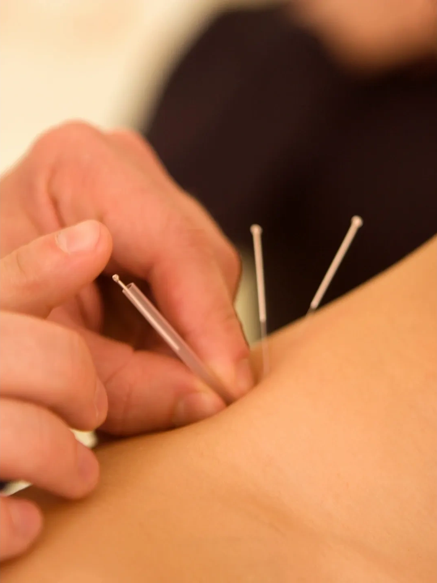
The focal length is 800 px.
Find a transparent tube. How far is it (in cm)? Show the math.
Location: (173, 338)
Edges: (115, 275), (230, 402)
Size in pixels = √((230 − 115)² + (402 − 275)²) = 171 px
True size ≈ 3.9 cm
Depth = focal length × true size ÷ size in pixels = 800 × 3.9 ÷ 171 = 18.2 cm
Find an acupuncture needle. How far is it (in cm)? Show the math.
Location: (261, 293)
Edges: (256, 224), (264, 376)
Size in pixels = √((264 − 256)² + (376 − 224)²) = 152 px
True size ≈ 4.0 cm
Depth = focal length × true size ÷ size in pixels = 800 × 4.0 ÷ 152 = 21.1 cm
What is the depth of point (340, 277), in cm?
26.1
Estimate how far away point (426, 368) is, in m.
0.17
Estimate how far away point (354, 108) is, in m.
0.28
